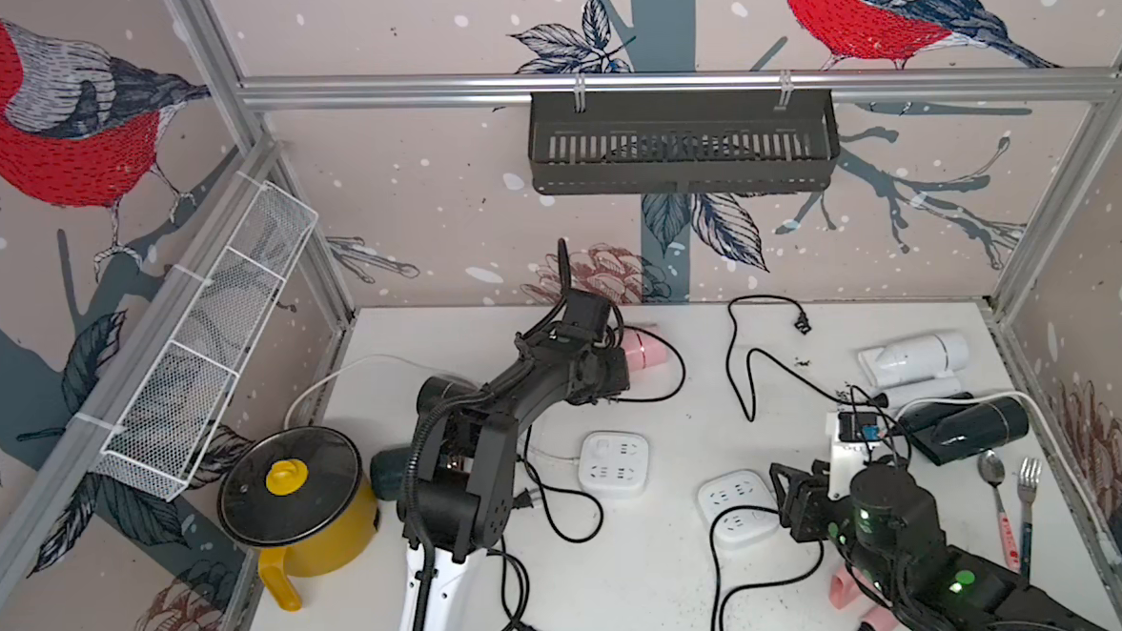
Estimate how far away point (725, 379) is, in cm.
112.7
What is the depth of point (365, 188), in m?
1.09
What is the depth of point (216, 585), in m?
0.92
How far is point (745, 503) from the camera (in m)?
0.95
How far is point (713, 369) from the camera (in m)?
1.14
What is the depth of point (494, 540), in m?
0.66
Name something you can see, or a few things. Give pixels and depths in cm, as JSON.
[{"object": "white wire basket", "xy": [157, 442], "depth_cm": 73.2}]
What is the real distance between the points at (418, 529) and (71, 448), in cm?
32.1
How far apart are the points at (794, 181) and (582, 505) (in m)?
0.53
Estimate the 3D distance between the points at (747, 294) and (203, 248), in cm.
82.7
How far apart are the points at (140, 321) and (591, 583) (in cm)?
60.0
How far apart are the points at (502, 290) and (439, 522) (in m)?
0.68
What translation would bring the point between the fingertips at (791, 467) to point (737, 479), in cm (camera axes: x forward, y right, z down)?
15.8, -4.1, 4.1
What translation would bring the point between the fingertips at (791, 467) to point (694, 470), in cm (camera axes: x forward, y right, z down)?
18.2, -9.9, 3.1
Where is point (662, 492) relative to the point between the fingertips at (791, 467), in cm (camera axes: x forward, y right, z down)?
17.8, -14.6, 6.2
